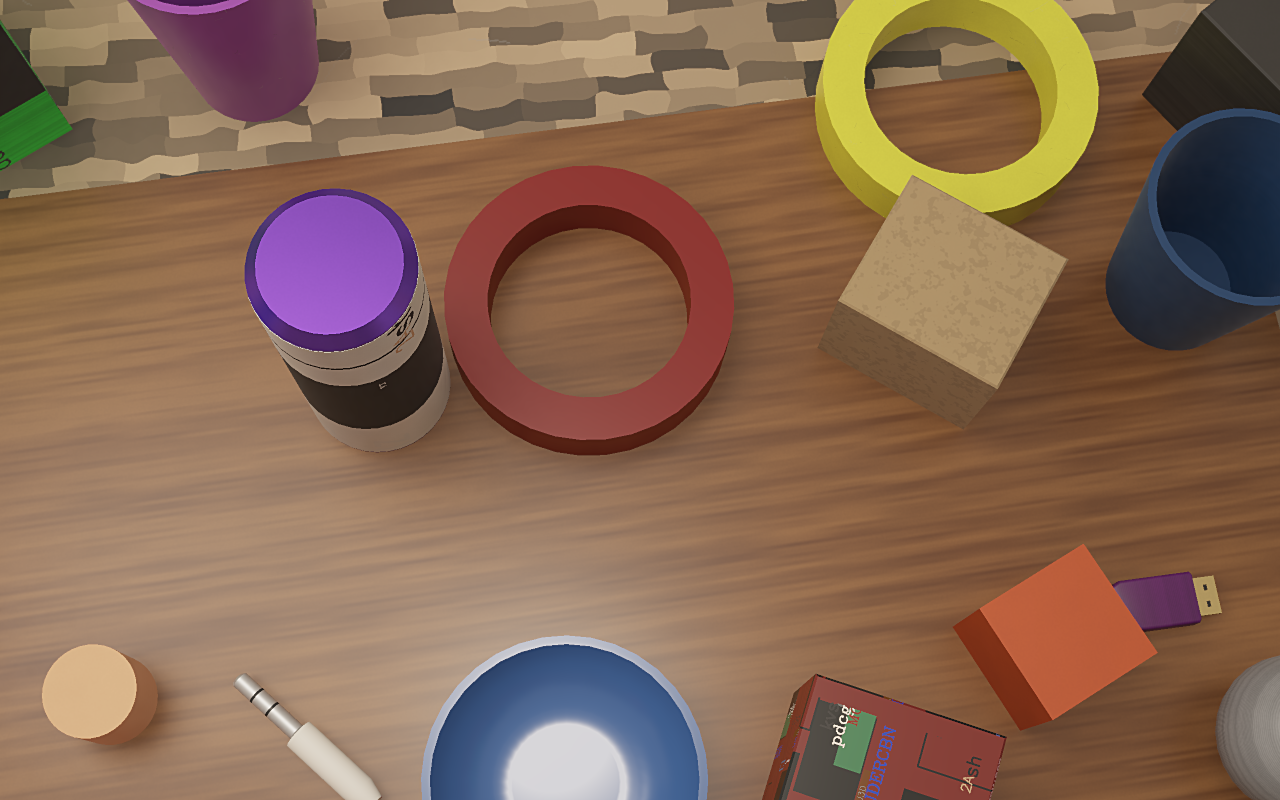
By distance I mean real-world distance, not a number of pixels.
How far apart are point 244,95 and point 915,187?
0.255 meters

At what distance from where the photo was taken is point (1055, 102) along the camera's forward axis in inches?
25.78

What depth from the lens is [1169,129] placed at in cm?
67.7

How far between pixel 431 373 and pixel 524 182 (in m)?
0.096

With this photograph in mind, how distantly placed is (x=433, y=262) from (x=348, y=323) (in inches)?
5.97

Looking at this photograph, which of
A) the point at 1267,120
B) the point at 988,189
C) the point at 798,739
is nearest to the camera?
the point at 798,739

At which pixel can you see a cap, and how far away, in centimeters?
[99, 695], 57.3 centimeters

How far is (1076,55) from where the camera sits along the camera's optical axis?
2.158 feet

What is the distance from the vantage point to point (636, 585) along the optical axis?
61.9 centimetres

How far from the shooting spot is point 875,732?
1.789ft

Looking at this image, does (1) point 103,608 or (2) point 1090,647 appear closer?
(2) point 1090,647

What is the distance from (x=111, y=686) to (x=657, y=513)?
0.666 ft

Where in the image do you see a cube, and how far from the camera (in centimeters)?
(1054, 639), 57.4 centimeters

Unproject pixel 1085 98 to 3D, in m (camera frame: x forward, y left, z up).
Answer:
(0.653, -0.174, 0.118)

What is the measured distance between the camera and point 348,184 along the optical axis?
659 mm

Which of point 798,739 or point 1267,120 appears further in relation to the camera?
point 1267,120

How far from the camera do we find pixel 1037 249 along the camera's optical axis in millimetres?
600

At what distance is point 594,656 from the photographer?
0.593 meters

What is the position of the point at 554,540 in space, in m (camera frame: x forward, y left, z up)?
(0.623, 0.032, -0.052)
